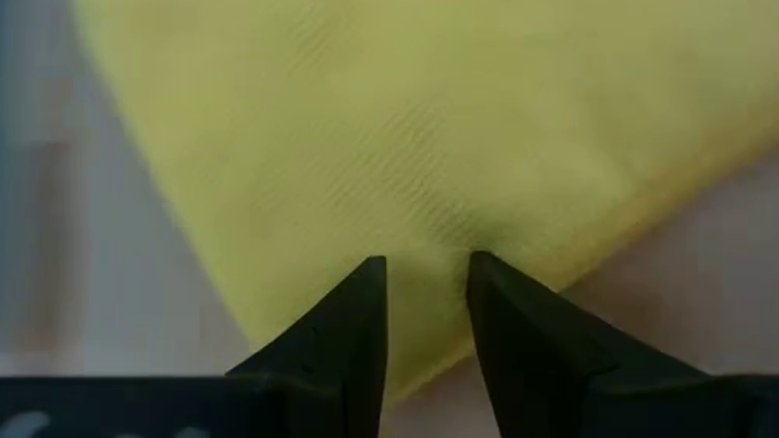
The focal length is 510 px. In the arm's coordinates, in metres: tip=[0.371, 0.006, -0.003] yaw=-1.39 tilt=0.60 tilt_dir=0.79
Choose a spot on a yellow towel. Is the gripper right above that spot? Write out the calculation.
Yellow towel: at (427, 81)
Where the gripper would land: (427, 276)
Gap right in the picture: about 0.001 m
Gap up in the picture: about 0.044 m
Picture right, in the arm's axes = (cos(yaw), sin(yaw)) = (cos(-1.39), sin(-1.39)) = (0.180, -0.984)
Picture up, in the arm's axes = (-sin(yaw), cos(yaw)) = (0.984, 0.180)
Move = gap right * picture right + gap up * picture up = 0.001 * (0.180, -0.984) + 0.044 * (0.984, 0.180) = (0.043, 0.007) m
Target = tip + move = (0.371, 0.006) + (0.043, 0.007) = (0.414, 0.013) m
Distance to move = sqrt(0.043^2 + 0.007^2) = 0.044 m
Lined up (within 0.02 m)? 0.044 >= 0.02, so no
